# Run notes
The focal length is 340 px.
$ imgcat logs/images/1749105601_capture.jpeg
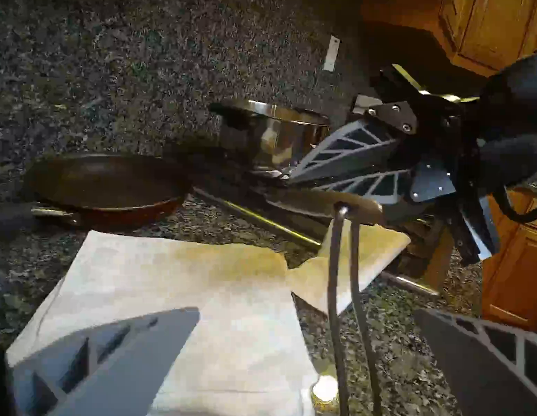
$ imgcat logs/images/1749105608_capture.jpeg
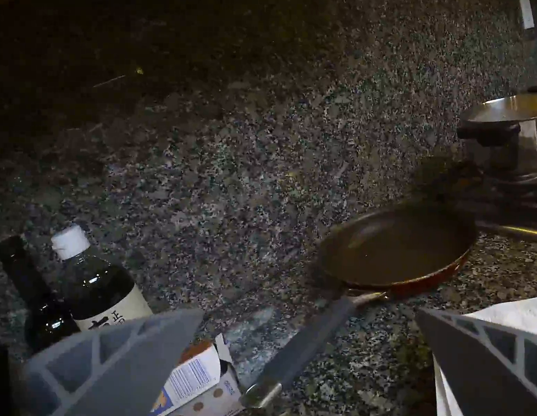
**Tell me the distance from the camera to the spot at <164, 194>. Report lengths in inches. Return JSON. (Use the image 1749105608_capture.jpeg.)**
{"result_in": 17.2}

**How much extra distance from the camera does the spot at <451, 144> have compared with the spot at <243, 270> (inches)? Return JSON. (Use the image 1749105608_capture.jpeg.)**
{"result_in": 7.8}

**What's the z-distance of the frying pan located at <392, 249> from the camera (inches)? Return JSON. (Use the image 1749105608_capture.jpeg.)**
{"result_in": 17.6}

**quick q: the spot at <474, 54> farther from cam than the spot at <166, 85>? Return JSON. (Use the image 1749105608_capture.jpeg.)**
{"result": true}

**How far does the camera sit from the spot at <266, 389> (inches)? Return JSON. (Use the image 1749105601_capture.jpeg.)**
{"result_in": 7.2}

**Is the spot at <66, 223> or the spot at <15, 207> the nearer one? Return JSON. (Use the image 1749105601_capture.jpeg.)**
{"result": "spot at <15, 207>"}

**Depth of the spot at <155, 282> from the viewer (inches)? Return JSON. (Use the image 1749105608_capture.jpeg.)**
{"result_in": 17.5}

